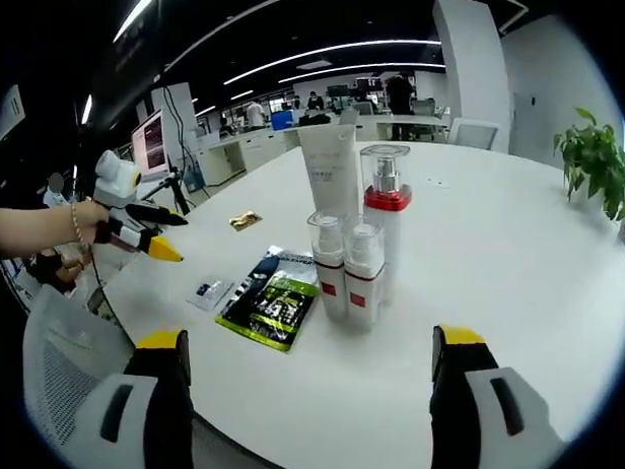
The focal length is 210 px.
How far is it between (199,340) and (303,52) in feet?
18.153

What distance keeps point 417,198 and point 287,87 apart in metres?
6.157

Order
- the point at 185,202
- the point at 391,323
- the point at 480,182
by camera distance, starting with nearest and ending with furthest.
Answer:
the point at 391,323 < the point at 480,182 < the point at 185,202

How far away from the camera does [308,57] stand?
4.127 metres

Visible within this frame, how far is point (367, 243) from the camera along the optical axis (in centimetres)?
15.1

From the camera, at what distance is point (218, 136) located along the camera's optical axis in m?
3.305

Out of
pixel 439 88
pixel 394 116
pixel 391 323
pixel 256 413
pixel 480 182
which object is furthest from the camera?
pixel 439 88

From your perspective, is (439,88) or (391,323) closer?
(391,323)

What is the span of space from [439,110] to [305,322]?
4592mm

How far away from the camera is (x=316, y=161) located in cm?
19.7

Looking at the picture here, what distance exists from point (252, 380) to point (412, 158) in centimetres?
78.4

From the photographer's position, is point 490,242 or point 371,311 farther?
point 490,242

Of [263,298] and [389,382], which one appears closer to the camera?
[389,382]

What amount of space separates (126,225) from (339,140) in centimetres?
27.9

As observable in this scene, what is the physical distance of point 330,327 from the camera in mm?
220

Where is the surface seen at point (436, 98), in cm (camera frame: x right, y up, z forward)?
(352.4, 384.2, 442.5)

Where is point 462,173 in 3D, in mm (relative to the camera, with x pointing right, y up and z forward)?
(458, 189, 522)

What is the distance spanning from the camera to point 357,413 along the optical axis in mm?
134

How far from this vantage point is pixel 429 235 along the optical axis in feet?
1.044

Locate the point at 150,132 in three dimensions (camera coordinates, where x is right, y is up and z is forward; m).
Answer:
(-0.588, 0.376, 0.552)

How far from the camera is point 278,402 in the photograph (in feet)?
0.503

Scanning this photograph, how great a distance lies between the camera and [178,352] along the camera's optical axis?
0.230 feet

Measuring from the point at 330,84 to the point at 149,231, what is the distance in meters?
6.414
